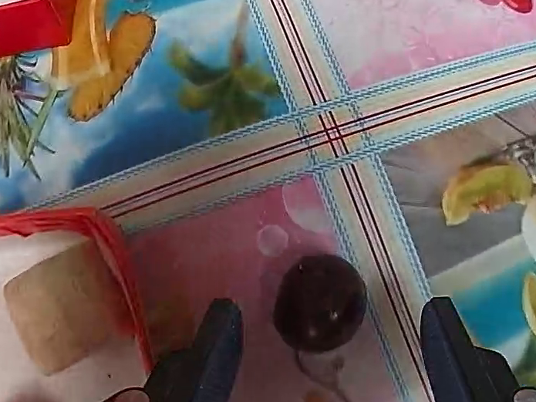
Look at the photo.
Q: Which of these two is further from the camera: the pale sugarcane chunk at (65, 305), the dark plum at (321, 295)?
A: the dark plum
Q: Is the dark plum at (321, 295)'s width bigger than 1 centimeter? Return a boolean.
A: true
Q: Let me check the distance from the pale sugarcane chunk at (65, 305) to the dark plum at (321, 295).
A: ~0.066 meters
